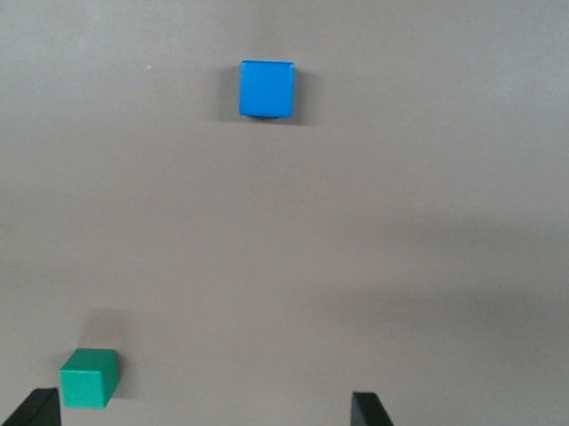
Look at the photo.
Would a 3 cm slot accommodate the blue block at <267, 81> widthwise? No.
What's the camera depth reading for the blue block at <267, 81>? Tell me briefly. Its depth is about 45.5 cm.
